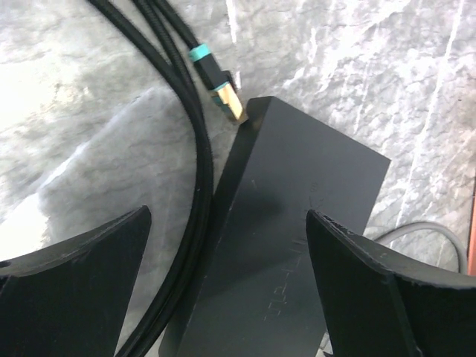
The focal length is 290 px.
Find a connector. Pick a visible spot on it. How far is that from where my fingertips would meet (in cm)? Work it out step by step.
Where the fingertips would meet: at (225, 215), depth ≈ 14.9 cm
Connector: at (217, 79), depth ≈ 14.4 cm
Forward = object depth - fingertip depth = 14.4 - 14.9 = -0.5 cm
Right of the fingertips ≈ -0.4 cm
Down from the fingertips ≈ -6.7 cm
Total distance = sqrt(forward^2 + right^2 + down^2) = sqrt((-0.5)^2 + (-0.4)^2 + (-6.7)^2) = 6.7 cm
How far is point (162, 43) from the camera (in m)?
0.140
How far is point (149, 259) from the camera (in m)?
0.159
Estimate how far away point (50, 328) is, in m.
0.074
